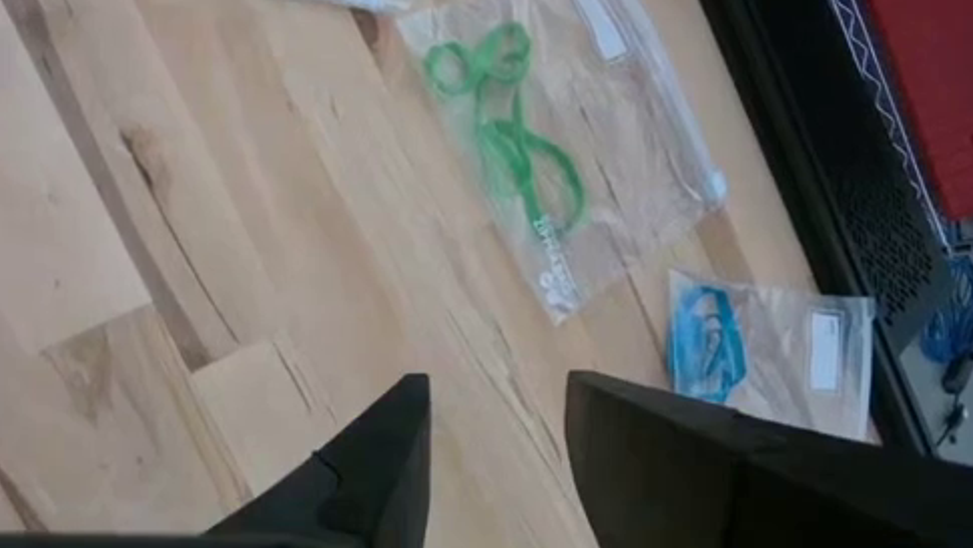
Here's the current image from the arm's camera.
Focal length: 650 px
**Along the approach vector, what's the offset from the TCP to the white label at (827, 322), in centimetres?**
approximately 26.8 centimetres

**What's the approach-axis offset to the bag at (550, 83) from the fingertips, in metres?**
approximately 0.259 metres

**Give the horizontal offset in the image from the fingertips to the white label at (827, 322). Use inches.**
right by 9.0 inches

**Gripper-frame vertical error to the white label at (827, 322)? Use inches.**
down by 4.2 inches

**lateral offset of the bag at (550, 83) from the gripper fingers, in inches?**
right by 1.9 inches

